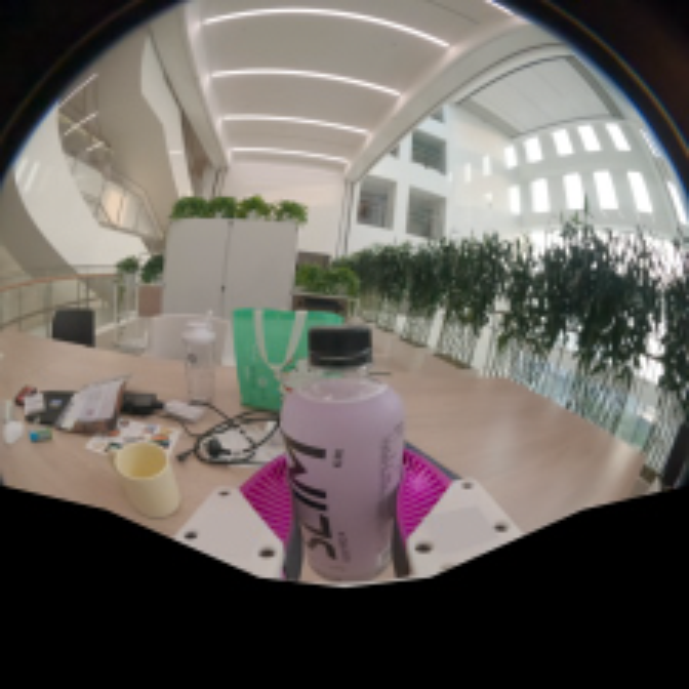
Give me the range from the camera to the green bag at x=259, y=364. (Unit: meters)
I'd estimate 0.651 m.

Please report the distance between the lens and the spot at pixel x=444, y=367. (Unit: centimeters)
It's about 295.4 cm away.

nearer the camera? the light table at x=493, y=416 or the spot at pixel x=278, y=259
The light table at x=493, y=416 is nearer.

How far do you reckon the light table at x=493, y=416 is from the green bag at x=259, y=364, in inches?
~29.7 in

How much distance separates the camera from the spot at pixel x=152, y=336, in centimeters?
About 94.1 cm from the camera.

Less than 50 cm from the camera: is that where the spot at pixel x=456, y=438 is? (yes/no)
no

